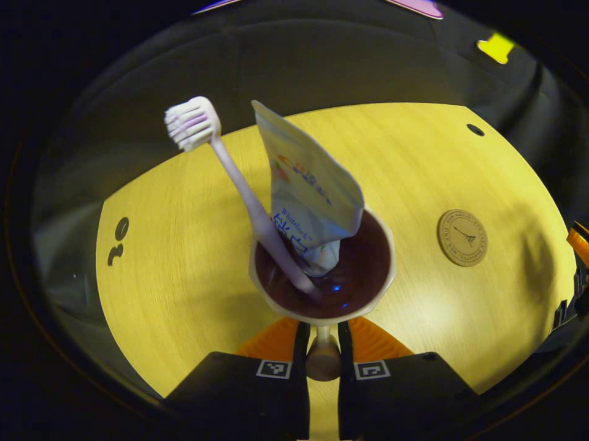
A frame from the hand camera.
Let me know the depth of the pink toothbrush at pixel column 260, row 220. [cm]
9.0cm from the camera.
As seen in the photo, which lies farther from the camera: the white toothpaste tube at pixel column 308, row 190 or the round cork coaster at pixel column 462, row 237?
The round cork coaster is farther.
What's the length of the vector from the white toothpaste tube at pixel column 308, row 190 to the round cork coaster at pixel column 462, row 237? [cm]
Approximately 25.5cm.
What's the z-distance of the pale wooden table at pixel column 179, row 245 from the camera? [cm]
About 24.6cm.
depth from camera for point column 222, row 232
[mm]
I'd say 246mm.
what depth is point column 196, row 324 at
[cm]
That's 19.4cm.
